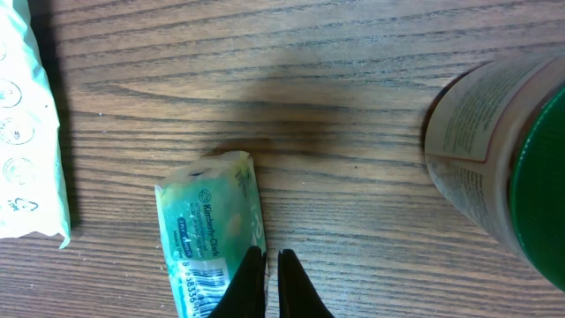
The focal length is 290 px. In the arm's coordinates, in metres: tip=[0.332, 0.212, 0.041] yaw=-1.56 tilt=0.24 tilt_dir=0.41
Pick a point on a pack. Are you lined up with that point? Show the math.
Pack: at (207, 230)
Where the gripper would land: (289, 207)
Offset right in the picture ≈ -0.023 m
Offset up in the picture ≈ 0.012 m (measured in the arm's xy plane; from this camera angle, the point appears below the landing spot)
Picture right, in the arm's axes = (cos(yaw), sin(yaw)) = (cos(-1.56), sin(-1.56)) = (0.011, -1.000)
Picture up, in the arm's axes = (-sin(yaw), cos(yaw)) = (1.000, 0.011)
Move = offset right × picture right + offset up × picture up = -0.023 × (0.011, -1.000) + 0.012 × (1.000, 0.011) = (0.012, 0.023) m
Target = tip + move = (0.332, 0.212) + (0.012, 0.023) = (0.344, 0.235) m
Distance to move = √(0.012² + 0.023²) = 0.026 m
Lined up (within 0.02 m)? 0.026 ≥ 0.02, so no
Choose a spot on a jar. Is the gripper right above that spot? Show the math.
Jar: at (503, 151)
Where the gripper would land: (289, 207)
Offset right in the picture ≈ 0.057 m
Offset up in the picture ≈ 0.041 m
Picture right, in the arm's axes = (cos(yaw), sin(yaw)) = (cos(-1.56), sin(-1.56)) = (0.011, -1.000)
Picture up, in the arm's axes = (-sin(yaw), cos(yaw)) = (1.000, 0.011)
Move = offset right × picture right + offset up × picture up = 0.057 × (0.011, -1.000) + 0.041 × (1.000, 0.011) = (0.042, -0.057) m
Target = tip + move = (0.332, 0.212) + (0.042, -0.057) = (0.374, 0.155) m
Distance to move = √(0.042² + (-0.057)²) = 0.071 m
Lined up (within 0.02 m)? 0.071 ≥ 0.02, so no
